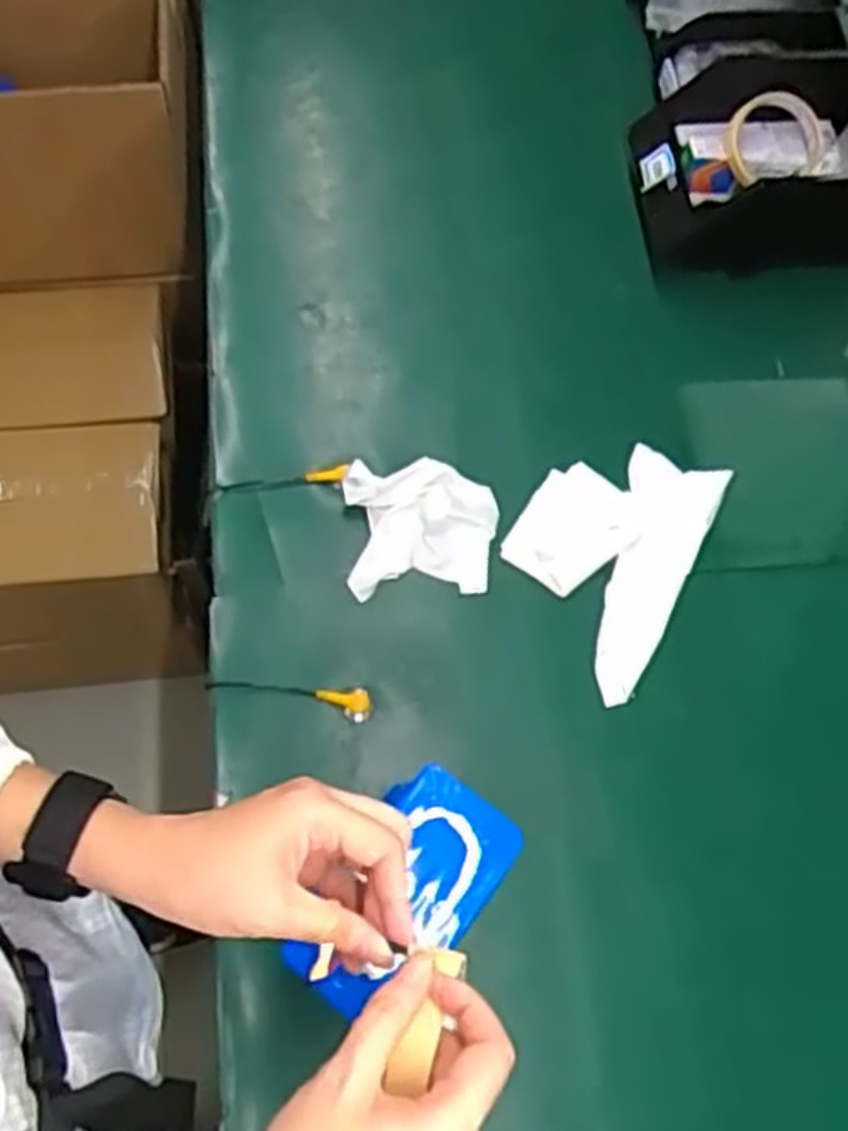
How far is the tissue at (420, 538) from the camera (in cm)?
81.0
